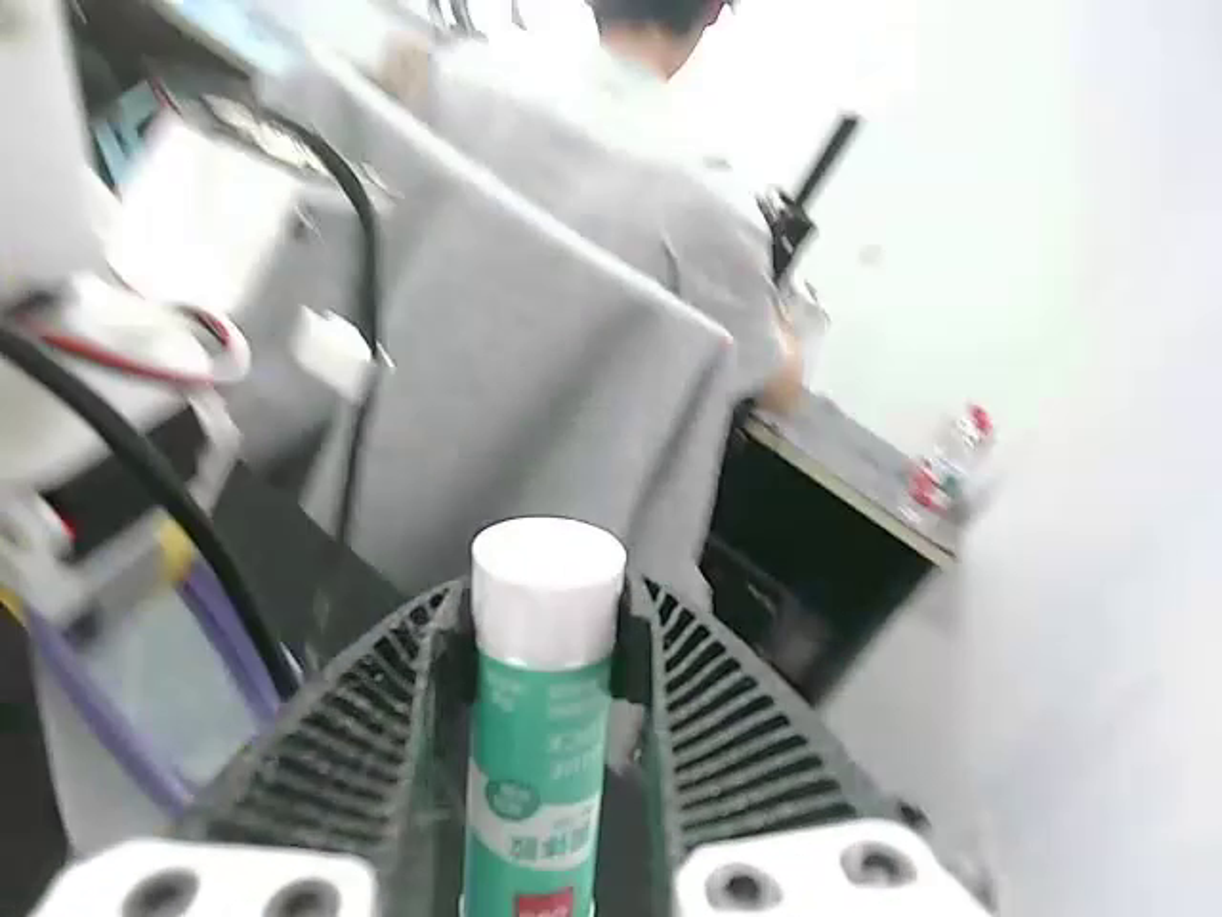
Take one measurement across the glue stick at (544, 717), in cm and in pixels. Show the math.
Actual span: about 2.0 cm
Edge pixels: (472, 715), (608, 719)
Span in the image = sqrt((608 - 472)^2 + (719 - 715)^2) = 136 px
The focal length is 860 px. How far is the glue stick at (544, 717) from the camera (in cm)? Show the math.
Distance from the camera = focal length * actual span / span in the image = 860 * 2.0 / 136 = 12.6 cm
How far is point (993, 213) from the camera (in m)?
2.122
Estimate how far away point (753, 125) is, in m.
2.353
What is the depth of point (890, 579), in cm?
175.6
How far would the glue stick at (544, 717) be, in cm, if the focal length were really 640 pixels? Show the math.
Distance from the camera = focal length * actual span / span in the image = 640 * 2.0 / 136 = 9.4 cm
